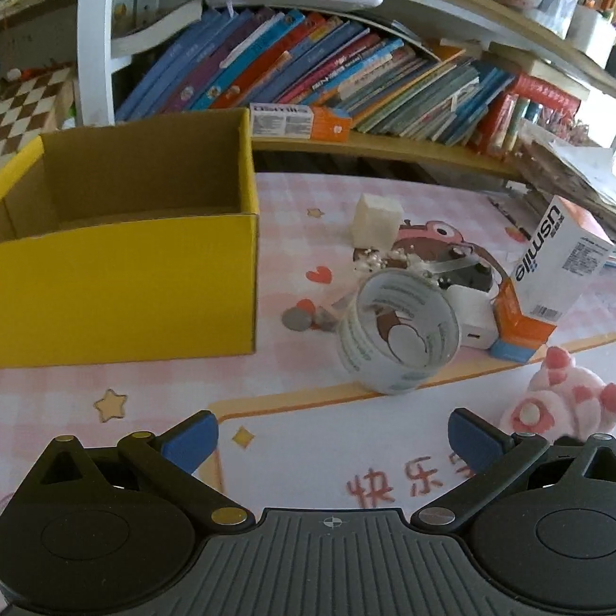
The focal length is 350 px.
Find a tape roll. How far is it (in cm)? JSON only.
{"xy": [400, 330], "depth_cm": 30.3}
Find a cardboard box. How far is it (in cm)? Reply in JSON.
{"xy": [108, 244], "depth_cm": 15.5}
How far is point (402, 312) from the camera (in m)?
0.298
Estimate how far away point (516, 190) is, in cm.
61.7
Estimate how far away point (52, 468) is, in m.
0.066
